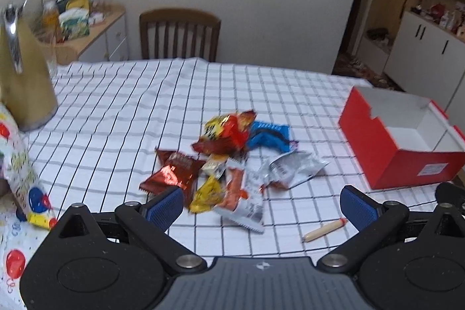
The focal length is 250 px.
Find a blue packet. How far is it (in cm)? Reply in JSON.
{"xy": [265, 134], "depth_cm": 44.1}
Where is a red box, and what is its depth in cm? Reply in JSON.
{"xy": [403, 141], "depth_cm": 55.6}
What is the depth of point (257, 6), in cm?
118.6
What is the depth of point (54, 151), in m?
0.346
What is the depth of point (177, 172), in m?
0.331
